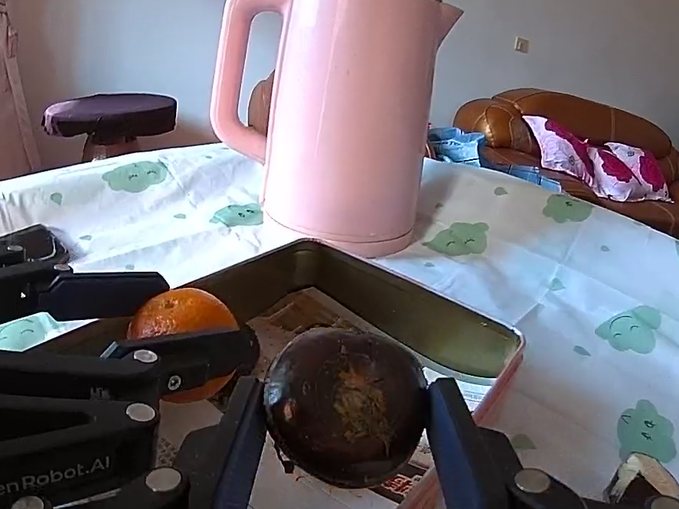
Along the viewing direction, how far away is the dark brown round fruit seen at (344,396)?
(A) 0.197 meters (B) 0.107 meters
(B) 0.107 meters
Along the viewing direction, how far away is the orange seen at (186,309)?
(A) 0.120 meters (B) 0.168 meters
(B) 0.168 meters
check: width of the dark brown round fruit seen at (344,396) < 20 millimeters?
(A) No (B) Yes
(A) No
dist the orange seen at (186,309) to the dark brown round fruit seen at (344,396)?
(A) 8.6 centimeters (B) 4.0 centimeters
(A) 8.6 centimeters
